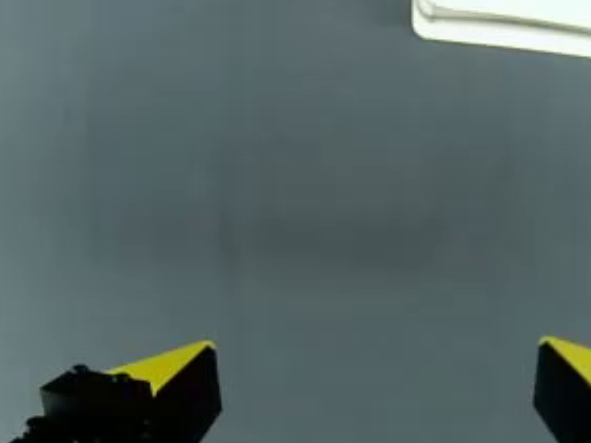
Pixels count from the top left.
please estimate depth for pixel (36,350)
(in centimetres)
38.5 centimetres.

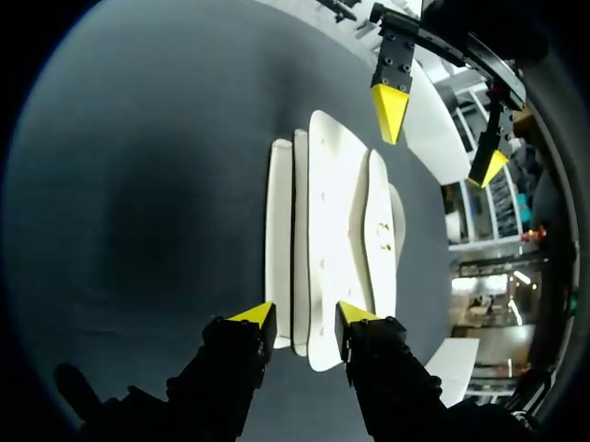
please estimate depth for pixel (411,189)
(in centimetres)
37.6 centimetres.

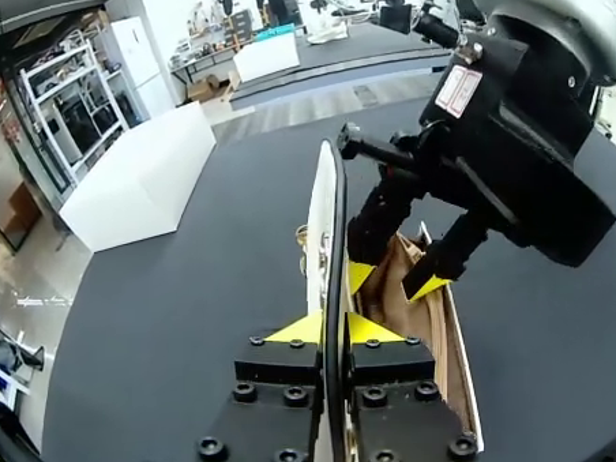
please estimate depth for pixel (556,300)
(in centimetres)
24.4 centimetres.

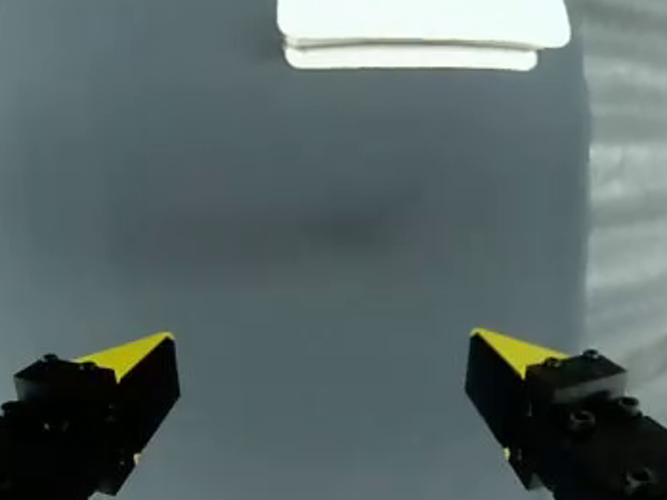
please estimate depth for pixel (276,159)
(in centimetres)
28.6 centimetres.

